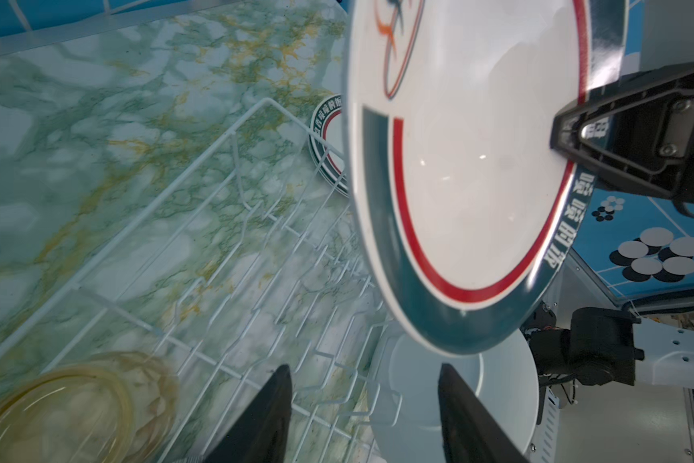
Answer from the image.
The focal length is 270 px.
Is the gripper's aim off the plate at (x=471, y=201) by no more than 1.3 inches? Reply YES or NO. -> NO
Tell me the along-axis distance from the gripper's tips to the plate at (x=471, y=201). -> Around 1.8 inches
Is the gap between the fingertips and the dish rack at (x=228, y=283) smaller than 20 inches? Reply YES or NO. -> YES
